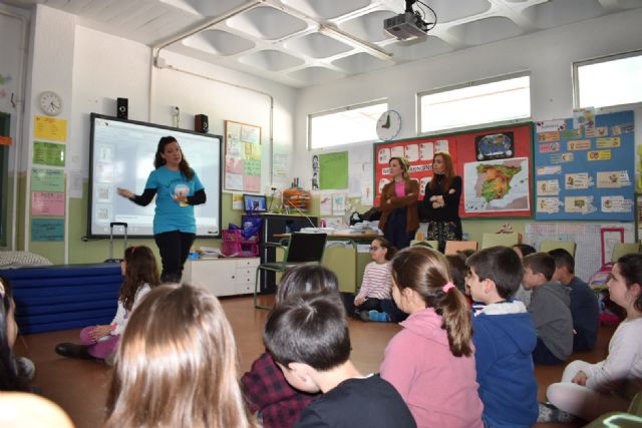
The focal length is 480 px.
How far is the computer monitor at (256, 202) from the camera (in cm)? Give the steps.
Edge pixels: (243, 203), (266, 203)
True span ≈ 31.6 cm
Apparent span = 266 − 243 = 23 px
Distance = focal length × true span / apparent span = 480 × 31.6 / 23 = 659.5 cm
